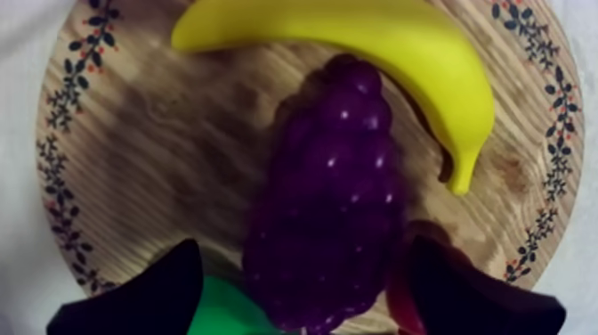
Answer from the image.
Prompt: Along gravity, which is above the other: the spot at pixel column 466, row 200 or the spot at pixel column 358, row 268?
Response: The spot at pixel column 358, row 268

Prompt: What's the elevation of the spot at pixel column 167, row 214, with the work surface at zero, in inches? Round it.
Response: 0 inches

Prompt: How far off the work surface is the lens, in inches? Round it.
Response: 6 inches

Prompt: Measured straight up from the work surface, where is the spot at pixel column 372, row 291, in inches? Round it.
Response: 2 inches

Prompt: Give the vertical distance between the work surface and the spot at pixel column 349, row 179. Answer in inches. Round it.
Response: 2 inches

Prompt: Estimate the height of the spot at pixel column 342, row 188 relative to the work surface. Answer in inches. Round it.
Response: 2 inches

